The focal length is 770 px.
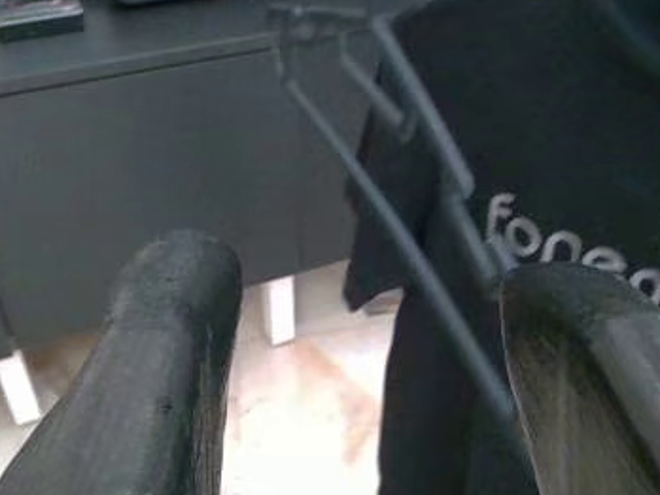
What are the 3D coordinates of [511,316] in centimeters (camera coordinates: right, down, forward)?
(2.3, 0.8, 9.7)

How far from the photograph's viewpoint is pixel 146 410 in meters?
0.063

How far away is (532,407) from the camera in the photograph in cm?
9.2

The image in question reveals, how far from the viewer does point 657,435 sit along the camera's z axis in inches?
2.52

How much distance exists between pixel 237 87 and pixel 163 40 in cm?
9.4

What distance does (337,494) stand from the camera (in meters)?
1.038

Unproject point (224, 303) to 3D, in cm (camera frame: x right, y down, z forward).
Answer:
(-1.2, 0.6, 8.8)

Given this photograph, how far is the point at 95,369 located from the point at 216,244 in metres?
0.032

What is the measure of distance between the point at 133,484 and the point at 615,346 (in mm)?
45

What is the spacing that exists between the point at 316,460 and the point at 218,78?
21.61 inches

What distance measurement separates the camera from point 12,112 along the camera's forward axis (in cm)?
79.0

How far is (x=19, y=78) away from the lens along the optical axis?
77.9 centimetres

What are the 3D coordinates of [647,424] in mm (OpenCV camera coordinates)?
(27, 15, 65)

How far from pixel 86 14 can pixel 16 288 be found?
0.333 meters

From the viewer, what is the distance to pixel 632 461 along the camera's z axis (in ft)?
0.218

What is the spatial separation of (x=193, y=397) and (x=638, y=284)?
1.350 ft

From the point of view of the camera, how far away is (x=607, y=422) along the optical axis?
0.232 ft

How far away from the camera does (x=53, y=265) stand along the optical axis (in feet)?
2.940
